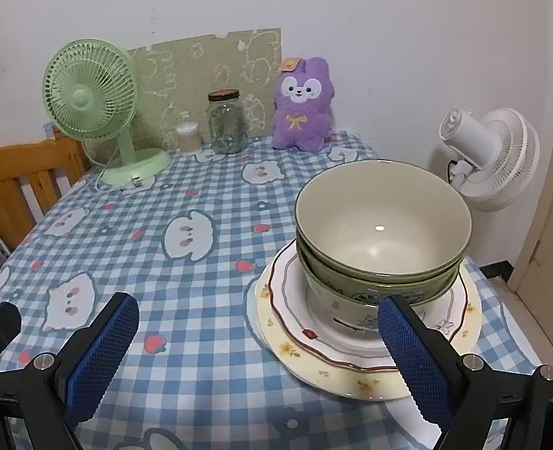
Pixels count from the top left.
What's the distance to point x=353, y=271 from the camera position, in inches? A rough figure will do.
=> 6
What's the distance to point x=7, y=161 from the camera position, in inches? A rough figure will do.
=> 26
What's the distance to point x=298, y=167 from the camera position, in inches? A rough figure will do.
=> 23
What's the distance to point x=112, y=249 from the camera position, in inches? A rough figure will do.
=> 16
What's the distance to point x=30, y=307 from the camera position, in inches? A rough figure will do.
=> 12
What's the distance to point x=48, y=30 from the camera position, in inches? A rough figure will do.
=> 20
